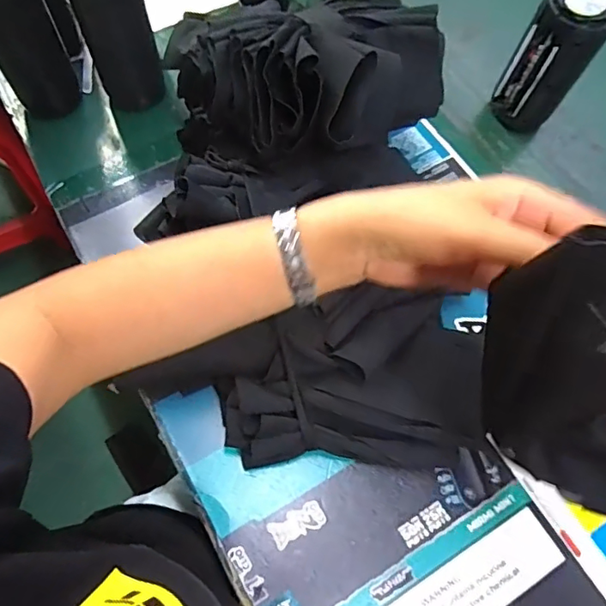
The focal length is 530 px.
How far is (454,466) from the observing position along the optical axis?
42.7cm

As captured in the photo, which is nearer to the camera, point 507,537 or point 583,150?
point 507,537

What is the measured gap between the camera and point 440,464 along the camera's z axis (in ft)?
1.40

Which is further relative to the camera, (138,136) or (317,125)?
(138,136)

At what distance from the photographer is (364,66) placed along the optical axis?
370 millimetres

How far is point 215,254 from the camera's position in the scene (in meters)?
0.30

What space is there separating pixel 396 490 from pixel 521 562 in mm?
99

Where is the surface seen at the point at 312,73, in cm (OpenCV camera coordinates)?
(0.6, -16.1, 36.4)

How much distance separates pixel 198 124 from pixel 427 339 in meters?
0.27

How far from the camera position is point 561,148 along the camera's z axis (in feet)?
1.92

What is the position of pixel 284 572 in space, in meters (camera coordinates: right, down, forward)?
(-0.014, 0.192, 0.385)

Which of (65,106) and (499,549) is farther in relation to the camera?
(65,106)

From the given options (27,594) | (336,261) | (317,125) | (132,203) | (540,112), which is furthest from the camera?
(540,112)

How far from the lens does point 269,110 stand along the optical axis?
372 millimetres

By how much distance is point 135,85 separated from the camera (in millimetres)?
510

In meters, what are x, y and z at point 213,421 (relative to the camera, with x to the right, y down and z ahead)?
(-0.073, 0.096, 0.425)

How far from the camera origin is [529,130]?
1.883ft

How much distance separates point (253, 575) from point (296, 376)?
0.14m

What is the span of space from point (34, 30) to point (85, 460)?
2.823ft

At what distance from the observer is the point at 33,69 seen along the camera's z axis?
459 mm

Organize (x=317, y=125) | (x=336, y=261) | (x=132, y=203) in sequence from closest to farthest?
(x=336, y=261) → (x=317, y=125) → (x=132, y=203)
